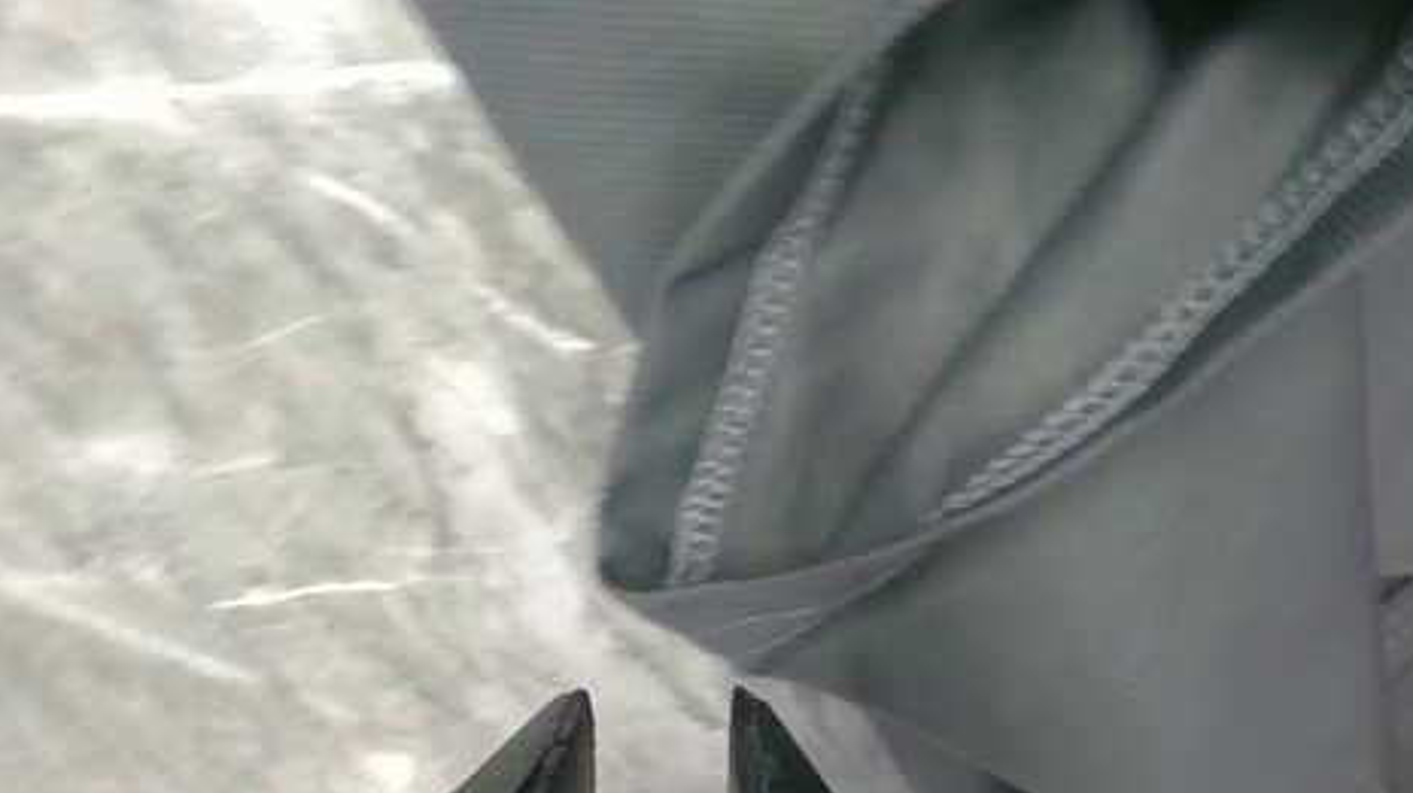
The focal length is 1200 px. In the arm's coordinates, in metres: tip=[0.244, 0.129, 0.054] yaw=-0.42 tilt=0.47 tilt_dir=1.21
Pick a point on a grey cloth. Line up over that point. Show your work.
Grey cloth: pixel (1116, 244)
Going straight down, the gripper lands at: (672, 613)
Error right in the picture ≈ 0.058 m
Error up in the picture ≈ 0.054 m
Picture right, in the arm's axes = (cos(yaw), sin(yaw)) = (cos(-0.42), sin(-0.42)) = (0.913, -0.408)
Picture up, in the arm's axes = (-sin(yaw), cos(yaw)) = (0.408, 0.913)
Move = error right × picture right + error up × picture up = 0.058 × (0.913, -0.408) + 0.054 × (0.408, 0.913) = (0.075, 0.026) m
Target = tip + move = (0.244, 0.129) + (0.075, 0.026) = (0.319, 0.155) m
Length of the move = √(0.075² + 0.026²) = 0.079 m
Already lined up (within 0.02 m)? 0.079 ≥ 0.02, so no
